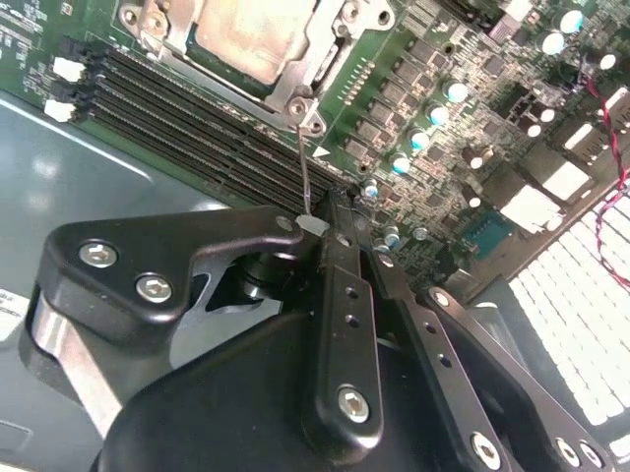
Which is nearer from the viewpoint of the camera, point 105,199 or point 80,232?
point 80,232

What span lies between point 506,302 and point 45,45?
0.246 metres

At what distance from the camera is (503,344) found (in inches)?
6.59

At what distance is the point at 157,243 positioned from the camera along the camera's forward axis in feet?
0.260

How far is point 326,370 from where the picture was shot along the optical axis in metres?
0.066

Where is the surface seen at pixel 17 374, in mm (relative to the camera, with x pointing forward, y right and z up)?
(259, -198, -94)

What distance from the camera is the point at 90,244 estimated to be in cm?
7.1

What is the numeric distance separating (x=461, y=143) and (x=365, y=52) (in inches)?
2.54

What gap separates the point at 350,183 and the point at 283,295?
0.352 ft

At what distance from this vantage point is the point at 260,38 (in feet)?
0.537

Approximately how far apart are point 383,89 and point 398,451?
0.151 m

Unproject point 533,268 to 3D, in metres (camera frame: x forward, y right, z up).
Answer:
(0.183, 0.104, -0.016)

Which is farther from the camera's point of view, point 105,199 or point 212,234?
point 105,199

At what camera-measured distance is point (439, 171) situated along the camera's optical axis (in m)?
0.201

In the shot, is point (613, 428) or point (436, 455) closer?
point (436, 455)

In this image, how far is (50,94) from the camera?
187 mm

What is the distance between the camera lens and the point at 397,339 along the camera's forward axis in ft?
0.301

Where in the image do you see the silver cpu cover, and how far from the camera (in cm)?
[325, 54], 16.8 cm

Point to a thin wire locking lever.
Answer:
[304, 167]
